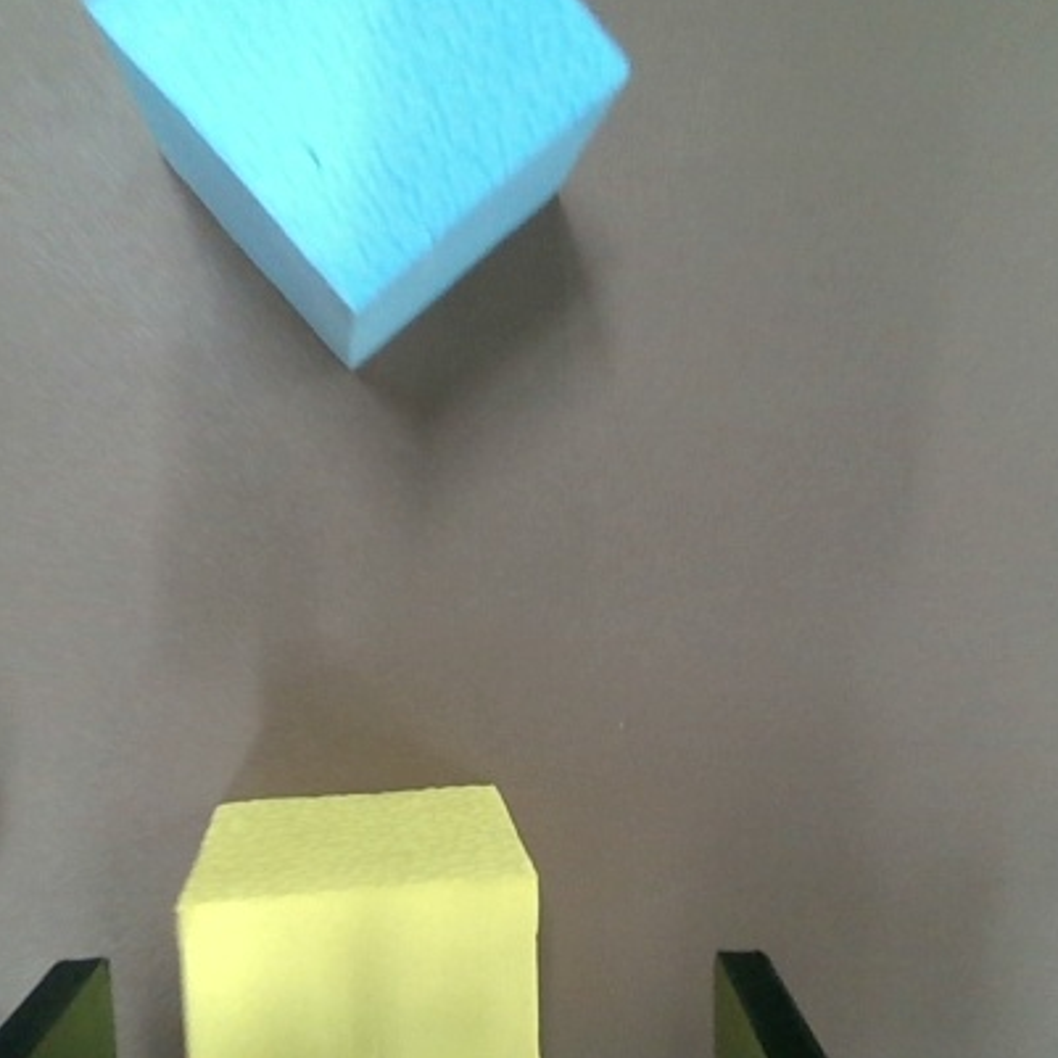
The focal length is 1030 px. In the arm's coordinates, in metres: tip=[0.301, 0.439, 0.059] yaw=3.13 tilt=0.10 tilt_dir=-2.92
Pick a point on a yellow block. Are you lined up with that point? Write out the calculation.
Yellow block: at (360, 927)
Going straight down, the gripper lands at: (414, 972)
Offset right in the image ≈ -0.008 m
Offset up in the image ≈ 0.010 m
Image right, in the arm's axes = (cos(yaw), sin(yaw)) = (cos(3.13), sin(3.13)) = (-1.000, 0.012)
Image up, in the arm's axes = (-sin(yaw), cos(yaw)) = (-0.012, -1.000)
Move = offset right × image right + offset up × image up = -0.008 × (-1.000, 0.012) + 0.010 × (-0.012, -1.000) = (0.008, -0.010) m
Goal = tip + move = (0.301, 0.439) + (0.008, -0.010) = (0.309, 0.429) m
Length of the move = √(0.008² + (-0.010)²) = 0.013 m
Lined up (within 0.02 m)? 0.013 < 0.02, so yes
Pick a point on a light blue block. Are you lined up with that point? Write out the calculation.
Light blue block: at (373, 120)
Going straight down, the gripper lands at: (414, 972)
Offset right in the image ≈ -0.004 m
Offset up in the image ≈ 0.133 m
Image right, in the arm's axes = (cos(yaw), sin(yaw)) = (cos(3.13), sin(3.13)) = (-1.000, 0.012)
Image up, in the arm's axes = (-sin(yaw), cos(yaw)) = (-0.012, -1.000)
Move = offset right × image right + offset up × image up = -0.004 × (-1.000, 0.012) + 0.133 × (-0.012, -1.000) = (0.002, -0.133) m
Goal = tip + move = (0.301, 0.439) + (0.002, -0.133) = (0.303, 0.306) m
Length of the move = √(0.002² + (-0.133)²) = 0.133 m
Lined up (within 0.02 m)? 0.133 ≥ 0.02, so no
